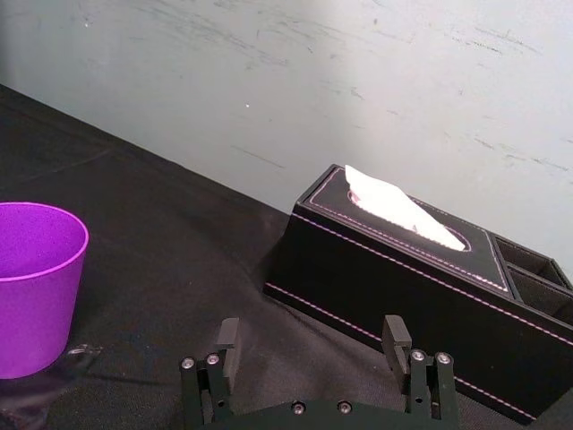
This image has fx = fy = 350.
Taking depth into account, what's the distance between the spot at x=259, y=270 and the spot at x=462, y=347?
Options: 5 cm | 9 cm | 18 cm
18 cm
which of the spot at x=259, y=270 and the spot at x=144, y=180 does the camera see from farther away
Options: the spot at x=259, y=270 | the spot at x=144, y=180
the spot at x=144, y=180
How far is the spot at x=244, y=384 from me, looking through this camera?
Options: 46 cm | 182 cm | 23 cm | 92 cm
23 cm
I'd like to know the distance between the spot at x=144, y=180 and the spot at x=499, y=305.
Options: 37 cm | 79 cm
37 cm
